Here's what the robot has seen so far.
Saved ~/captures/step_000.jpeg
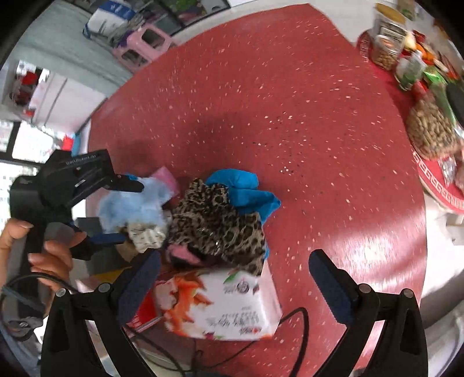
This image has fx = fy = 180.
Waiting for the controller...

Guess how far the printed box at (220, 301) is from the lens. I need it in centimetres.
Somewhere near 16.7 cm.

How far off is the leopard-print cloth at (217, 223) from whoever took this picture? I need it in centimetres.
Around 18.1 cm.

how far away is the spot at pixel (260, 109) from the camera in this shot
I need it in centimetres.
23.0 cm, roughly.

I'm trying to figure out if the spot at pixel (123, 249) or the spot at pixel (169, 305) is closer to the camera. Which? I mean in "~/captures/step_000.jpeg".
Closer: the spot at pixel (169, 305)

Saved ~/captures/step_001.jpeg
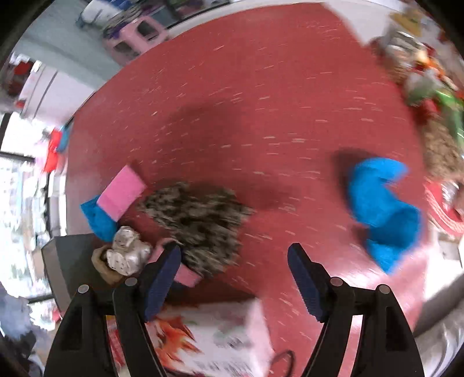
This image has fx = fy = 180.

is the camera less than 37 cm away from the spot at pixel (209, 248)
yep

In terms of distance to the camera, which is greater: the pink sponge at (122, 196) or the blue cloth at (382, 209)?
Looks like the pink sponge.

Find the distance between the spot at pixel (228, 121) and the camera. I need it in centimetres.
That's 20.3 cm.

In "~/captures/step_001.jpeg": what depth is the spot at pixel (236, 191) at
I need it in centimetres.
Roughly 19.6 cm from the viewpoint.

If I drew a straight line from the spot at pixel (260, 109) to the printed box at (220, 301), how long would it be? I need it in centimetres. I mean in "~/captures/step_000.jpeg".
About 25.0 cm, straight-line.

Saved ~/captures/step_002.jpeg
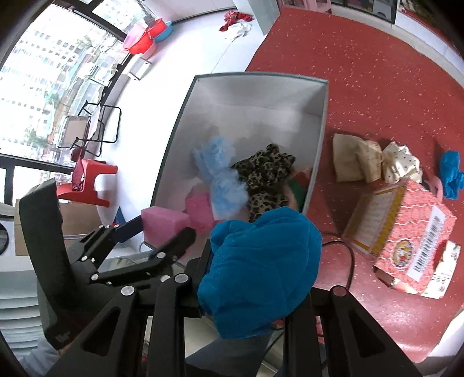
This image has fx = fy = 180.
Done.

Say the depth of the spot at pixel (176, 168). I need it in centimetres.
The spot at pixel (176, 168) sits about 26.1 cm away.

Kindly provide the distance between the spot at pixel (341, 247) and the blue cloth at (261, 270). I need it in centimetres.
About 23.4 cm apart.

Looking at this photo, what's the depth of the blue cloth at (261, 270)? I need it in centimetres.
About 5.8 cm.

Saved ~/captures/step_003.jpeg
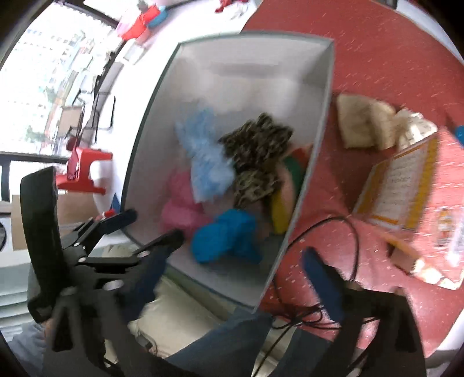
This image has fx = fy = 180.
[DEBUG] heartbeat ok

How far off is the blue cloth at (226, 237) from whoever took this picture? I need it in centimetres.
Close to 17.4 cm.

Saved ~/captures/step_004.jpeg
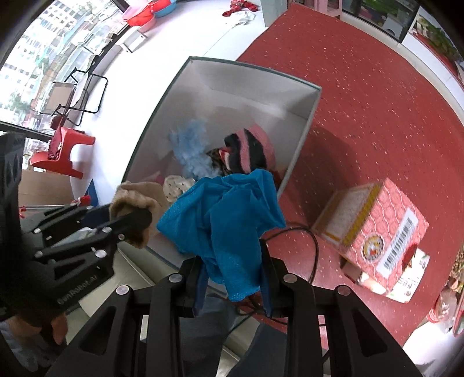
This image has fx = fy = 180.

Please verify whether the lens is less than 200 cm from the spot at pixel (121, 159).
yep

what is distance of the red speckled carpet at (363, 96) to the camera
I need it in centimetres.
Maybe 23.3 cm.

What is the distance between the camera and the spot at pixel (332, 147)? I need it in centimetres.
Close to 25.0 cm.

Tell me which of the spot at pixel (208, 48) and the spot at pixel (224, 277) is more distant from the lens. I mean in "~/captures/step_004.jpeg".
That would be the spot at pixel (208, 48).

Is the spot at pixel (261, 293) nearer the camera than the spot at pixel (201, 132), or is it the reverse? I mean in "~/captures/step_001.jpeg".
The spot at pixel (261, 293) is the nearer one.

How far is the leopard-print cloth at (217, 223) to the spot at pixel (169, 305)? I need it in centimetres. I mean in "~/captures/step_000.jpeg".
13.1 cm

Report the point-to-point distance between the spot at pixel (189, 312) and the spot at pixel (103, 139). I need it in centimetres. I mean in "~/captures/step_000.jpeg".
It's about 48.8 cm.

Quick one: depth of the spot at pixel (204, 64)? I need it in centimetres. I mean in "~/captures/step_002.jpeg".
It's about 106.2 cm away.

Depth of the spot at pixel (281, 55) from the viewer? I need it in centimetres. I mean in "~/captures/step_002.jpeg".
Its depth is about 27.9 cm.

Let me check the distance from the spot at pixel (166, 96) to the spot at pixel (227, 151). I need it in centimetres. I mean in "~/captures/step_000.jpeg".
Around 19.7 cm, point to point.

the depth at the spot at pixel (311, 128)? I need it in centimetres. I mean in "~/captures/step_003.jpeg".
It's 19.5 cm away.

